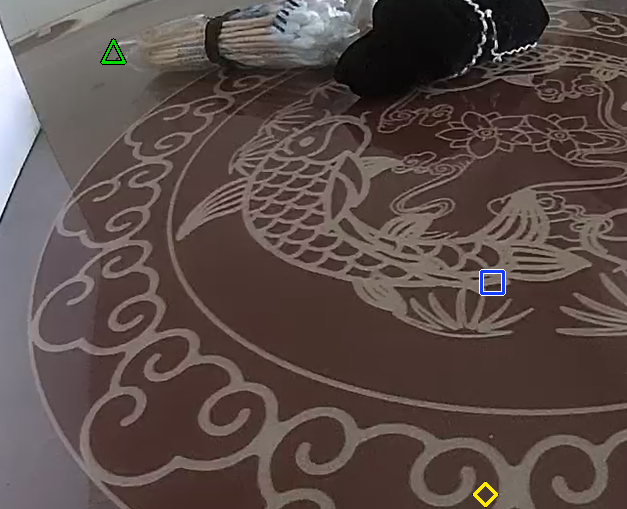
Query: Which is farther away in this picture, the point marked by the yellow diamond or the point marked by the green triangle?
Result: the point marked by the green triangle
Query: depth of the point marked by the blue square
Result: 160 mm
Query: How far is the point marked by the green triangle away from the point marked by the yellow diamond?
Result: 389 mm
